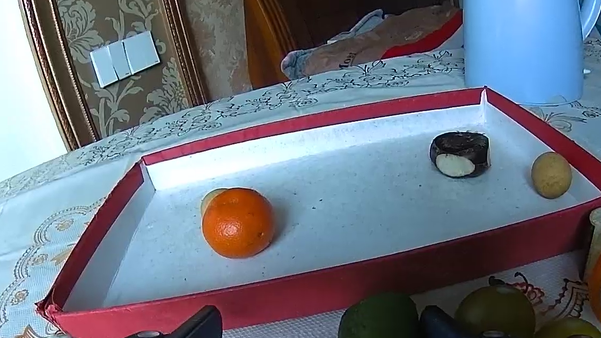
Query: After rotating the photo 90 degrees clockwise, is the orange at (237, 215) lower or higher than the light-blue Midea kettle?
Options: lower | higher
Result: higher
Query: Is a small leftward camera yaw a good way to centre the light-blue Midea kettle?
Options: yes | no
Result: no
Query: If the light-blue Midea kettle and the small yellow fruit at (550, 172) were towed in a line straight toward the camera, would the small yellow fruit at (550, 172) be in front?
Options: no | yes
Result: yes
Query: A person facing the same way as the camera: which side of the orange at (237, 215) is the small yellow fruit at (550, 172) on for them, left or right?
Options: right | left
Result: right
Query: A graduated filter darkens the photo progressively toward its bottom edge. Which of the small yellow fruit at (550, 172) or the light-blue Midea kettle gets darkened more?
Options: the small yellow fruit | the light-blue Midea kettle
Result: the small yellow fruit
